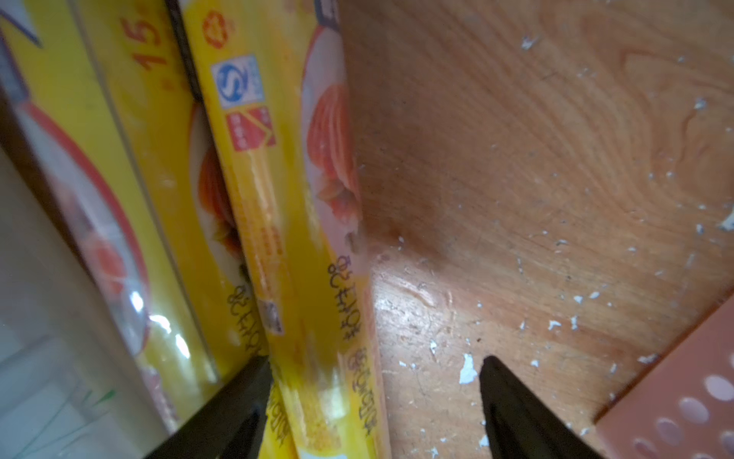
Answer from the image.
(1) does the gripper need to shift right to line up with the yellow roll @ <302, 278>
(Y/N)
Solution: N
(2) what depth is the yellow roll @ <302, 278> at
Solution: Around 7.6 centimeters
